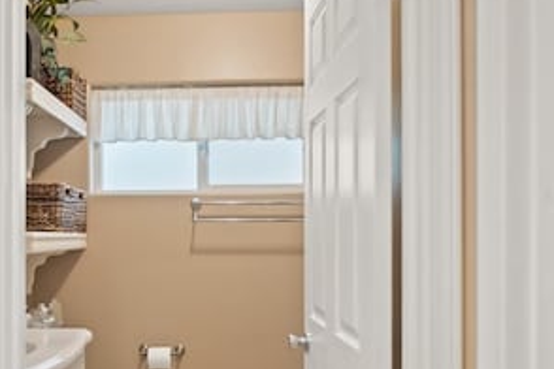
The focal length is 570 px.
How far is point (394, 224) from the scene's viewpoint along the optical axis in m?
1.24

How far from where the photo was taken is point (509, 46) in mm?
951

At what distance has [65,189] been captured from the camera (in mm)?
2193

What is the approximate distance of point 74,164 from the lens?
302 centimetres

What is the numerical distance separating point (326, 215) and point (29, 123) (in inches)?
46.0

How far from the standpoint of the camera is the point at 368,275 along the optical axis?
4.12 feet

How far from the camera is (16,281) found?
106 cm

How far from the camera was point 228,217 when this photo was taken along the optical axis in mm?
3079

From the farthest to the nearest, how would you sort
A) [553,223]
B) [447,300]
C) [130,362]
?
[130,362] → [447,300] → [553,223]

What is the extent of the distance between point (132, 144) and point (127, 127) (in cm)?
11

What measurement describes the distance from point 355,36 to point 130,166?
2084 mm

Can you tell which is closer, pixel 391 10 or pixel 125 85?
pixel 391 10

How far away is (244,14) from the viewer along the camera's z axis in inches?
123

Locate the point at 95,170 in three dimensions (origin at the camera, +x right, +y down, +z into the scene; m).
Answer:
(-1.03, -0.08, 3.10)

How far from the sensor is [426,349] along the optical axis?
107 cm

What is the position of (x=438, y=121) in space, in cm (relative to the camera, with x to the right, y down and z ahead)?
(28, -11, 109)

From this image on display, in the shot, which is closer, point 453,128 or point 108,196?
point 453,128

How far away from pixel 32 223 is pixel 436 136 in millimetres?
1554

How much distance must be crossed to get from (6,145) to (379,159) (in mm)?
742

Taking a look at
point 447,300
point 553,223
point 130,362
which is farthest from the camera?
point 130,362

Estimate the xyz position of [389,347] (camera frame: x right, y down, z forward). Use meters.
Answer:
(0.21, 0.33, 1.16)

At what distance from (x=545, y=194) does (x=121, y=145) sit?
2609mm
